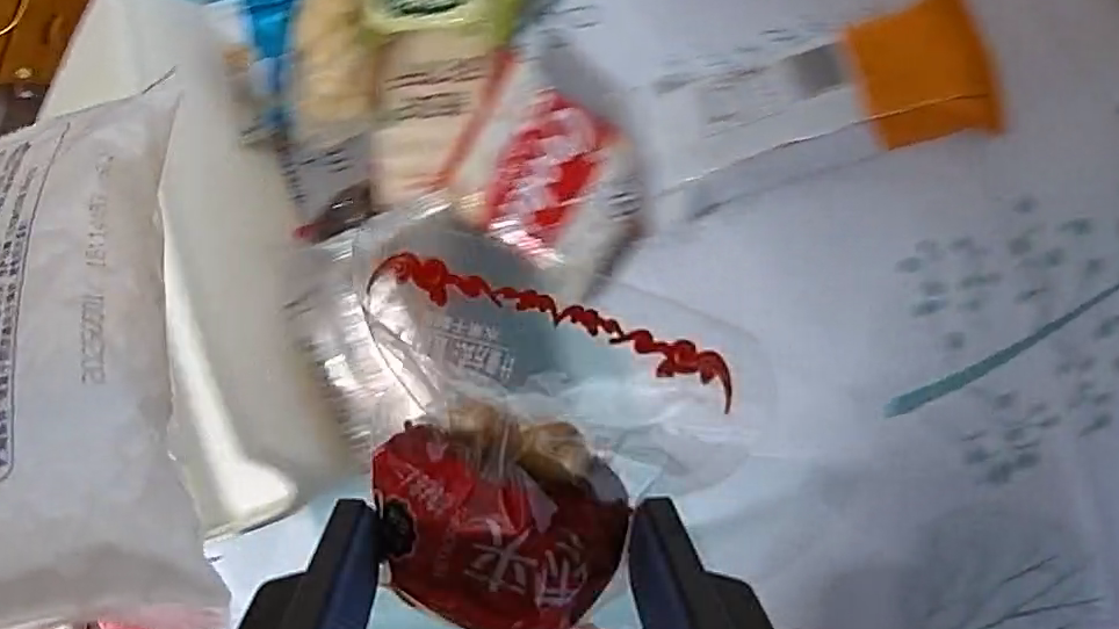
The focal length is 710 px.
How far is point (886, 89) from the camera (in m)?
0.188
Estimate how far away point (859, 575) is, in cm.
21.8
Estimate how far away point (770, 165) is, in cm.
22.2
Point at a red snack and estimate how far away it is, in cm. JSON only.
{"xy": [497, 550], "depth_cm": 10.9}
